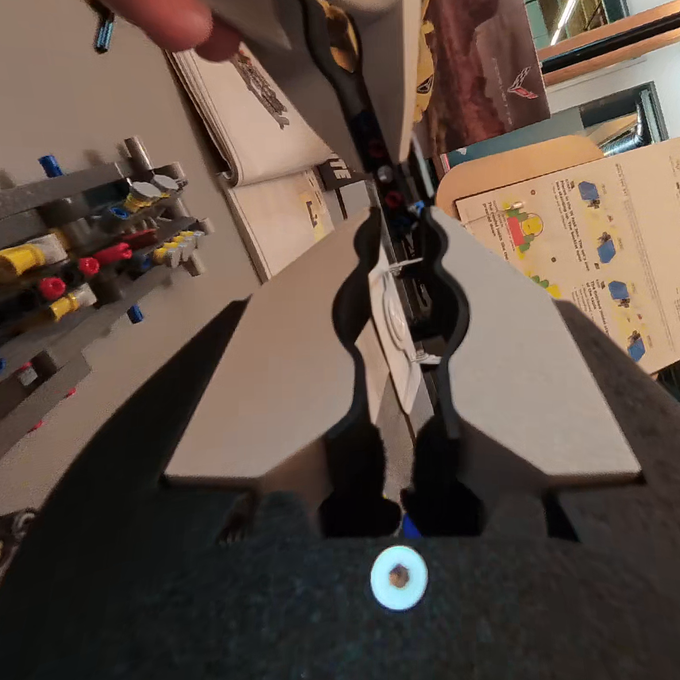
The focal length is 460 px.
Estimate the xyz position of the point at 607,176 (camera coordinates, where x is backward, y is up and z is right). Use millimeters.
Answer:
(-519, 209, 343)

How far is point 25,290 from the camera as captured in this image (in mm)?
129

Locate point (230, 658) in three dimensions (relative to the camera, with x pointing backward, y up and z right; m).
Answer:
(-0.052, -0.029, -0.009)

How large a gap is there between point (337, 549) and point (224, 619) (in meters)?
0.012

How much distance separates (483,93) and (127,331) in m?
0.413

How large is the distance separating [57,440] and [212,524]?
5.61 inches

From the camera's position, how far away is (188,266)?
24.8 centimetres

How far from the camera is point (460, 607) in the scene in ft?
0.170

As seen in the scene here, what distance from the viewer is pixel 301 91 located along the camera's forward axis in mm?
128

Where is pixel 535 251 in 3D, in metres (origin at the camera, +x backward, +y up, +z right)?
(-0.524, 0.110, 0.241)

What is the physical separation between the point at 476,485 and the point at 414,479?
460 mm

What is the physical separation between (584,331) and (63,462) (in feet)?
0.581

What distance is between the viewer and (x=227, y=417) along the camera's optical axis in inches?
3.07

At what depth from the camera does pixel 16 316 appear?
125mm

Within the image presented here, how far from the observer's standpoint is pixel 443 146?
0.469m

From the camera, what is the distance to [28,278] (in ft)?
0.465

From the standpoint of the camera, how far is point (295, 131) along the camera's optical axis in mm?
398
